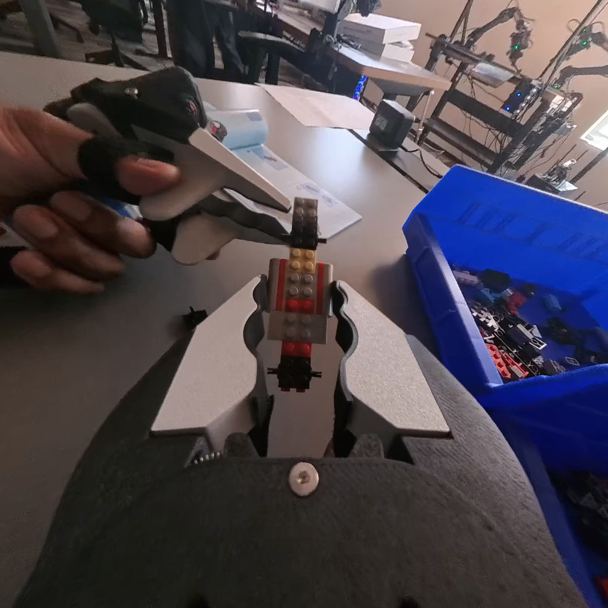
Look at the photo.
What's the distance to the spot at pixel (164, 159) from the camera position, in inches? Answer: Around 5.7 inches
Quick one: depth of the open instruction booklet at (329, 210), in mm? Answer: Around 328 millimetres
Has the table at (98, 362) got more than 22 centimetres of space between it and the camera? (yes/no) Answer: No
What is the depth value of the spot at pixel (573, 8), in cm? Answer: Around 207.8 centimetres
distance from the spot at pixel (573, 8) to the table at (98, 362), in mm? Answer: Around 3880 millimetres
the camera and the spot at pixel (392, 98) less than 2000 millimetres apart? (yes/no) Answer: Yes
